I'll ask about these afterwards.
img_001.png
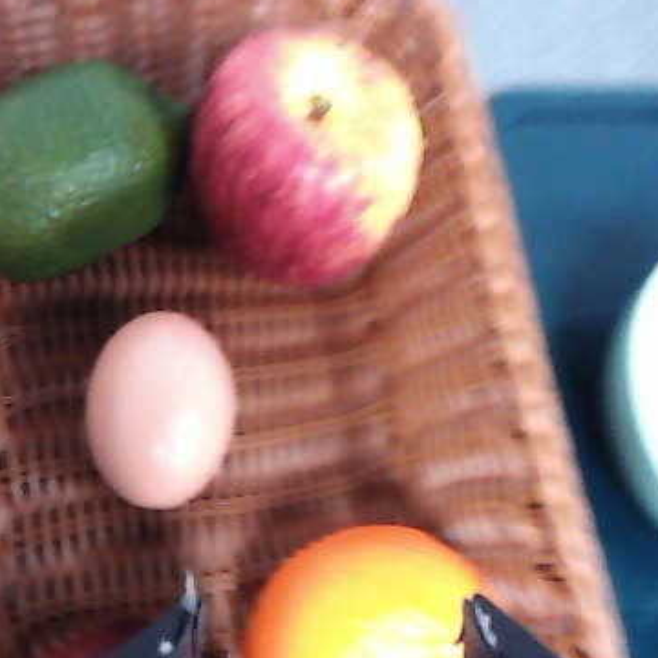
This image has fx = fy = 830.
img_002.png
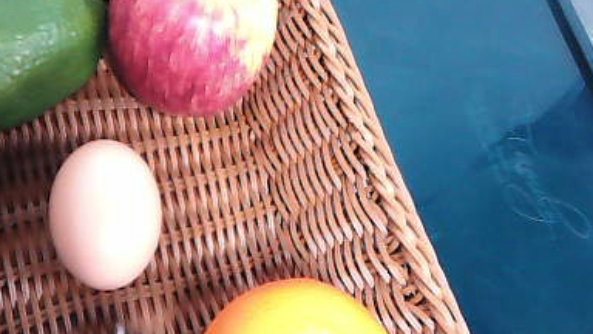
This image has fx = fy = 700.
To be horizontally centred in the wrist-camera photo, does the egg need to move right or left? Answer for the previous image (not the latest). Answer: Right.
